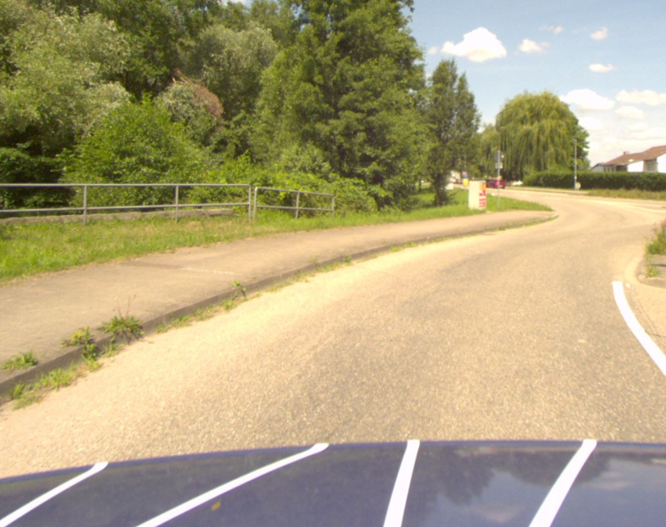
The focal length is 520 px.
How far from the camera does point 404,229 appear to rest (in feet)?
52.6

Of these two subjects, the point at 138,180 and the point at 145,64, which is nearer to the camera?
the point at 138,180

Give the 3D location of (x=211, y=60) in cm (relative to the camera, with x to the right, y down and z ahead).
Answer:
(-852, -1467, 3769)

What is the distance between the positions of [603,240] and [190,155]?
16426 mm

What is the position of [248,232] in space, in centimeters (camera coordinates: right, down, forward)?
(-201, -84, 1360)

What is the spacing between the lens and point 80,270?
28.4 feet

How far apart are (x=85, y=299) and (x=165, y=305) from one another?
1.06 metres

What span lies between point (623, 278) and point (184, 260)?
25.0ft

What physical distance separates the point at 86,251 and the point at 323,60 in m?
13.6

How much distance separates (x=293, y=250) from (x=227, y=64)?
98.0 ft

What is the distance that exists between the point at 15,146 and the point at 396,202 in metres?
24.2

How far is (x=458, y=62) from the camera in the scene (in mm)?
33544

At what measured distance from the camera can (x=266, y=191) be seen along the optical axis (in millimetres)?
17143

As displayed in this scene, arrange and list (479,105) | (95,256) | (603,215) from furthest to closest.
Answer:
(479,105), (603,215), (95,256)

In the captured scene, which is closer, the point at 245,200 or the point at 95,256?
the point at 95,256

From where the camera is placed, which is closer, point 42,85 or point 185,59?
point 42,85

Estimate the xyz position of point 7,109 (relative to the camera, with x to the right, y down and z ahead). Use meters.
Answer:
(-14.19, -7.02, 25.02)

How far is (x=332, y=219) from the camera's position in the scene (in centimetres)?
1900

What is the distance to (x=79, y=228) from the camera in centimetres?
1250

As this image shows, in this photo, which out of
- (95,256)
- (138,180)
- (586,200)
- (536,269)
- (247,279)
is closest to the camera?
(247,279)

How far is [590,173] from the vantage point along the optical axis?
6069 cm

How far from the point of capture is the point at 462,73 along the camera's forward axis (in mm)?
33726

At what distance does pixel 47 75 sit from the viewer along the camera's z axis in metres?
26.4
